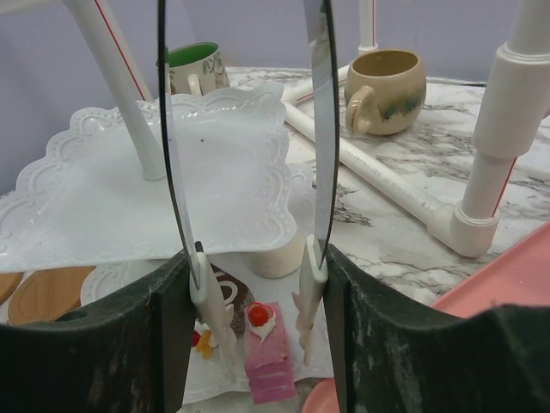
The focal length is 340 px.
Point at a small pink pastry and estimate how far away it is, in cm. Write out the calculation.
Pixel: (268, 361)
Edges: (246, 355), (288, 348)
Span in the image = sqrt((288 - 246)^2 + (355 - 348)^2) = 43 px
Physical span: about 2.7 cm
Distance = focal length * physical span / span in the image = 340 * 2.7 / 43 = 21.3 cm
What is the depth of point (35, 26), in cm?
55.2
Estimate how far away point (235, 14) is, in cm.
70.8
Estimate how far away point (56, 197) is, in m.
0.237
